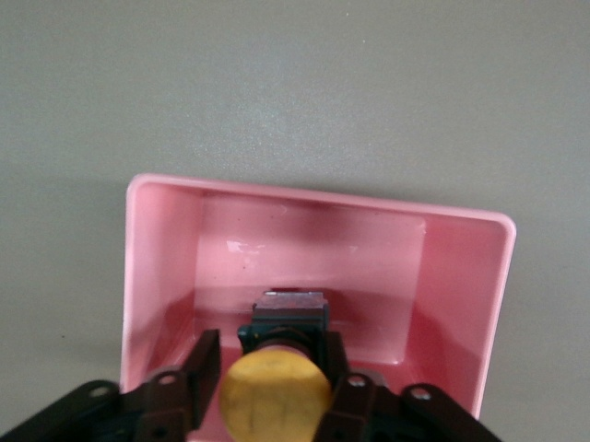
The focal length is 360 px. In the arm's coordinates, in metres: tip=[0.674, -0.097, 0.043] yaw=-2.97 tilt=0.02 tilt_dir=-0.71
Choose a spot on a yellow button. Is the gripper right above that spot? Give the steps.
Yellow button: at (277, 394)
Where the gripper would land: (273, 352)
Offset right in the image: about 0.005 m
Offset up in the image: about 0.010 m (measured in the arm's xy plane; from this camera angle, the point appears below the landing spot)
Image right, in the arm's axes = (cos(yaw), sin(yaw)) = (cos(-2.97), sin(-2.97)) = (-0.985, -0.171)
Image up, in the arm's axes = (-sin(yaw), cos(yaw)) = (0.171, -0.985)
Move = offset right * image right + offset up * image up = 0.005 * (-0.985, -0.171) + 0.010 * (0.171, -0.985) = (-0.003, -0.011) m
Goal = tip + move = (0.674, -0.097) + (-0.003, -0.011) = (0.671, -0.108) m
Distance to move = sqrt((-0.003)^2 + (-0.011)^2) = 0.011 m
Lined up (within 0.02 m)? 0.011 < 0.02, so yes
